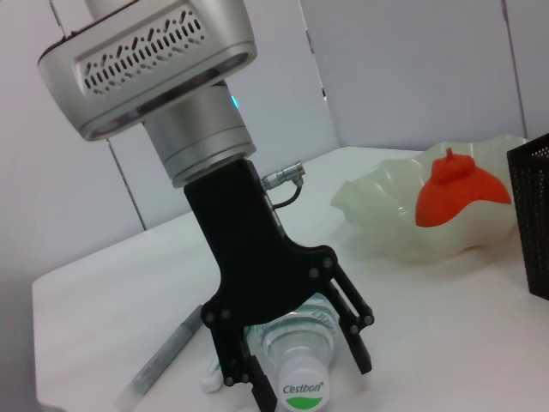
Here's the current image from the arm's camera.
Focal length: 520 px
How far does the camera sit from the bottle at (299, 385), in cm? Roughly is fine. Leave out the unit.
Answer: 31
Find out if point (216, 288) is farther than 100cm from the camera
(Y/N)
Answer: N.
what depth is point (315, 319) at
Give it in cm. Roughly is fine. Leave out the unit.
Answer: 35
